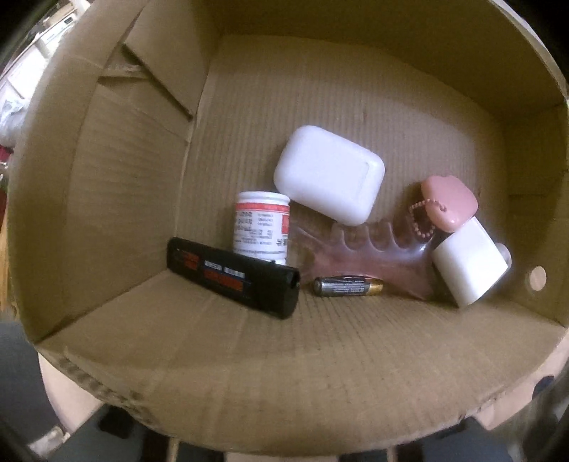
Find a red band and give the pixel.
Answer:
(262,207)

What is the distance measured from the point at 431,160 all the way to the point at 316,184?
0.090m

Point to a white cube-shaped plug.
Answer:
(469,272)

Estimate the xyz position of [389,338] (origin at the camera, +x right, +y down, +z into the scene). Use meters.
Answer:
(0.041, 0.037, 0.070)

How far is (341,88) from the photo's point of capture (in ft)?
0.366

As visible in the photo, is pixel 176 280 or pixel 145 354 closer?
pixel 145 354

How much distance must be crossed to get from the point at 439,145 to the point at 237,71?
0.482ft

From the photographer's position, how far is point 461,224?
95 mm

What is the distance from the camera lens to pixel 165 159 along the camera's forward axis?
0.314ft

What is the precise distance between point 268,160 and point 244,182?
0.018 m

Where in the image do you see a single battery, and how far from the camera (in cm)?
(347,286), 11.1 cm

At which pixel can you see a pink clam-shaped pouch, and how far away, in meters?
[450, 203], 0.095 meters

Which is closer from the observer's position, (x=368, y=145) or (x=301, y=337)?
(x=301, y=337)

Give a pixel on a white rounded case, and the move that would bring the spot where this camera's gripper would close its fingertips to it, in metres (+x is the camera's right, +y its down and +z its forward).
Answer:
(329, 174), offset (0.023, -0.067, -0.030)

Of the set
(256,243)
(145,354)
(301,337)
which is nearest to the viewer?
(145,354)

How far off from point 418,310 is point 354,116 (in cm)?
11.9

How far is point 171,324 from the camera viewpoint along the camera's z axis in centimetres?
6.3

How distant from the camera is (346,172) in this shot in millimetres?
100

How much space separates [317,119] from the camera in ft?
0.375

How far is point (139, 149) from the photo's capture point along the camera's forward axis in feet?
0.238

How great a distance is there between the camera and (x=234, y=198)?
0.118 m

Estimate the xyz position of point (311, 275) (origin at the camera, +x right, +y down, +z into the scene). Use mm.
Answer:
(15, 18, 115)
